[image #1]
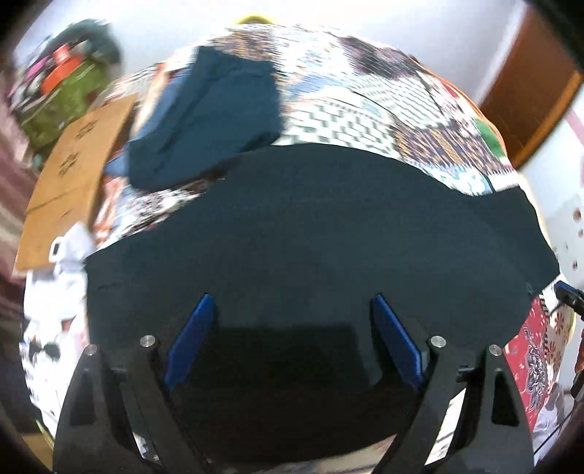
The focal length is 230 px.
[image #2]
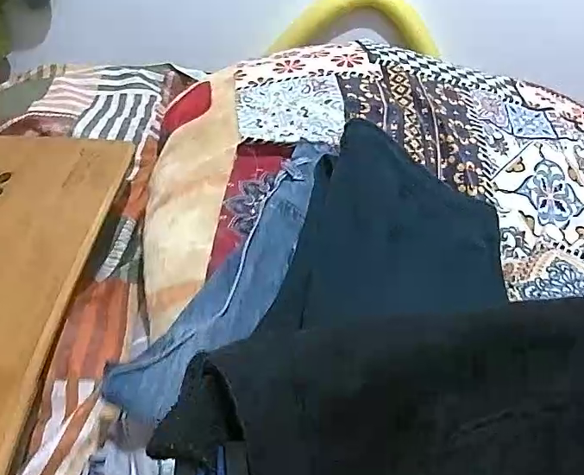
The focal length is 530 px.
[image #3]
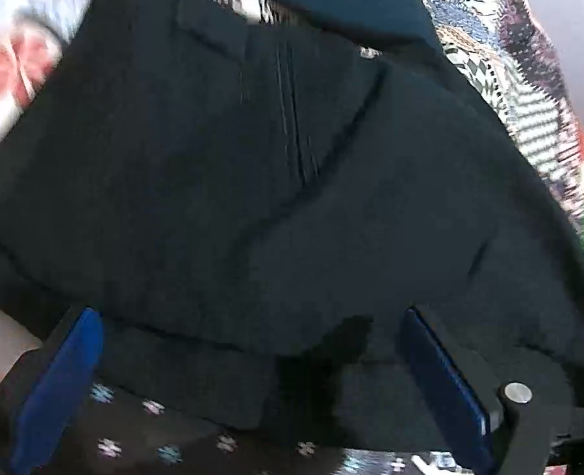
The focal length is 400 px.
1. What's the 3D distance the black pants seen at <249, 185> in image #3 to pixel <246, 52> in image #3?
8.9cm
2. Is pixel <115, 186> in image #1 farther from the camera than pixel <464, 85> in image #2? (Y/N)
N
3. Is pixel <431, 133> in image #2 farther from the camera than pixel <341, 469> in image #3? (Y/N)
Y
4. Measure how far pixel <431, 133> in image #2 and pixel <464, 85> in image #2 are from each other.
13.2cm
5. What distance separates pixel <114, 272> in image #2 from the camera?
56.0cm
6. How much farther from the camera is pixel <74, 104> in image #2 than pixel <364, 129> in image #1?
46.4cm
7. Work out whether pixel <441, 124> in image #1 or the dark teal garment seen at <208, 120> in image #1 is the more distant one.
pixel <441, 124> in image #1
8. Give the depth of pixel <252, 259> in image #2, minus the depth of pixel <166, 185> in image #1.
12.6cm
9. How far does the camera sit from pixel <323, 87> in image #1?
31.8cm
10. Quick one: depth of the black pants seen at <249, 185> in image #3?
15.5cm
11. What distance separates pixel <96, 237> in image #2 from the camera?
49.9cm
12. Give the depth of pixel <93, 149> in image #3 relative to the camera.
14.7cm
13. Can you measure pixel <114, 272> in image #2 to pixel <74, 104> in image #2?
34.2cm
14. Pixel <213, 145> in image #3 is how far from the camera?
16.2cm
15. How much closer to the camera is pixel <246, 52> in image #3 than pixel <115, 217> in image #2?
38.9cm
